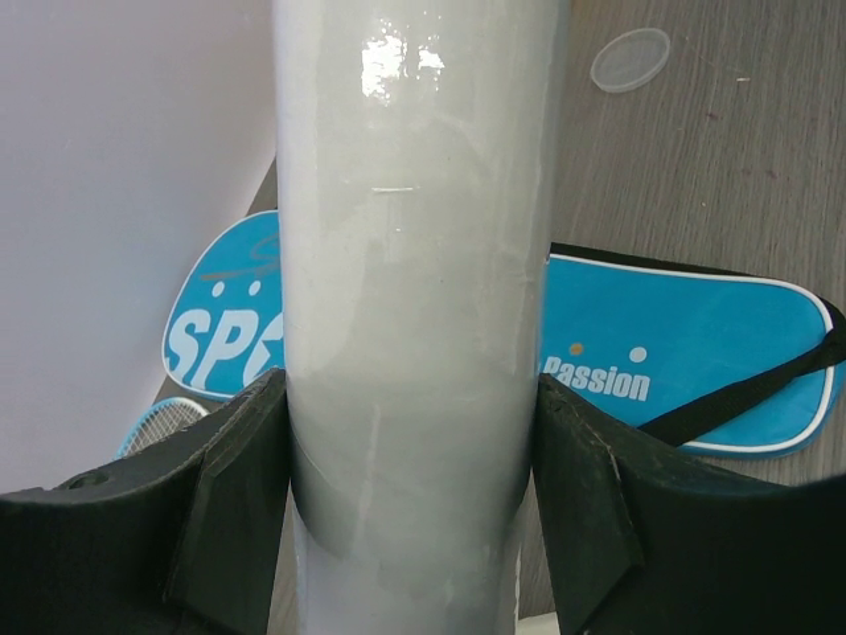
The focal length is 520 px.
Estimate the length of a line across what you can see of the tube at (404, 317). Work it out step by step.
Physical size ≈ 5.4 cm
Opposite edges: (284, 317), (539, 317)
Apparent size = 539 - 284 = 255 px
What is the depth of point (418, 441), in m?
0.105
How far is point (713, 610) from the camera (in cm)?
6.0
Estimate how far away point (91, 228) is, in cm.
61.9
